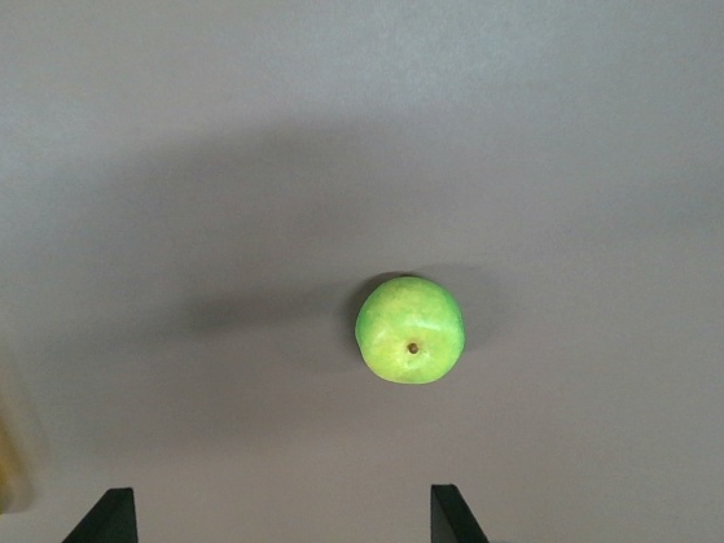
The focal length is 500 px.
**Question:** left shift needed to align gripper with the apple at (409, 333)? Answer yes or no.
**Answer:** No.

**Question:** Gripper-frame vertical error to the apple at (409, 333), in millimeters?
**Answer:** Up 22 mm.

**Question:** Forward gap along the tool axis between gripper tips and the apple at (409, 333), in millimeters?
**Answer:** About 200 mm.

